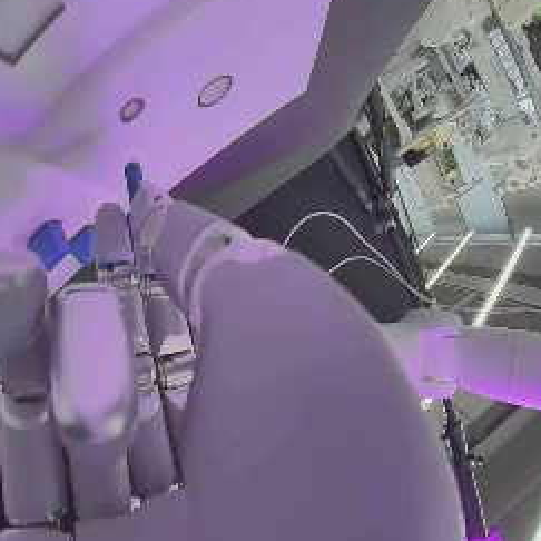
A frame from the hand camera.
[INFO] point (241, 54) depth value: 15 centimeters
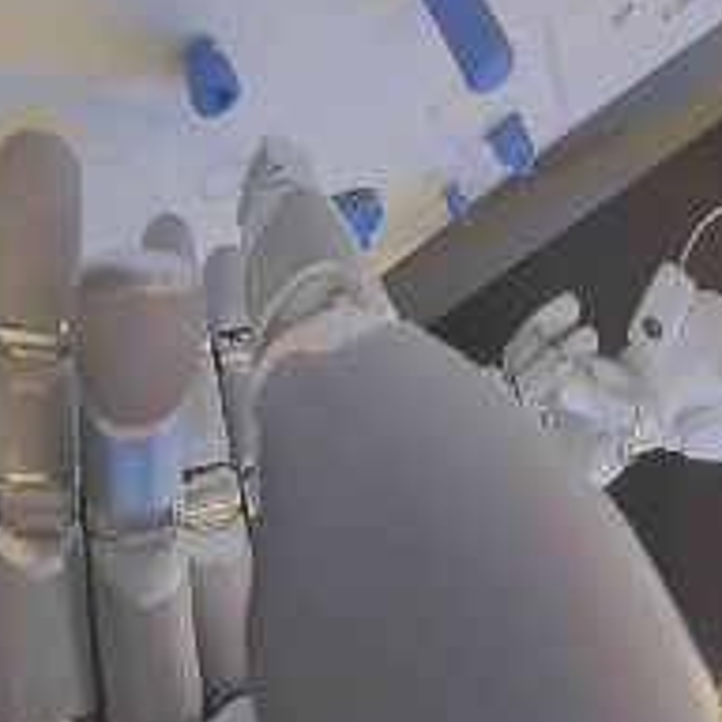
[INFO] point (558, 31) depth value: 23 centimeters
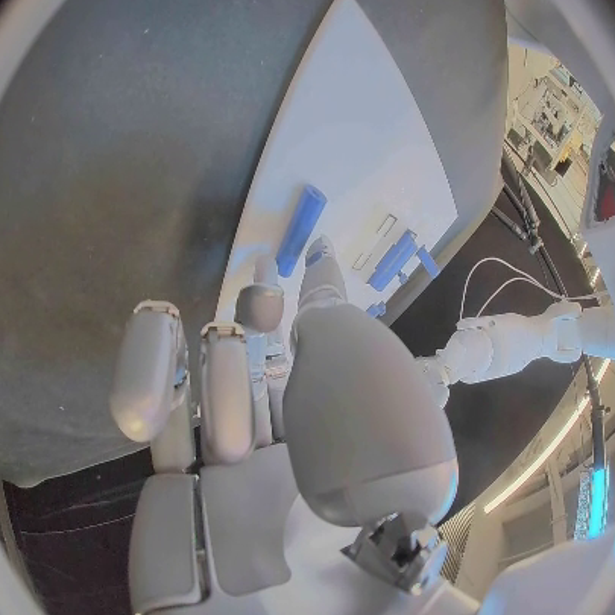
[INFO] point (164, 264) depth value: 10 centimeters
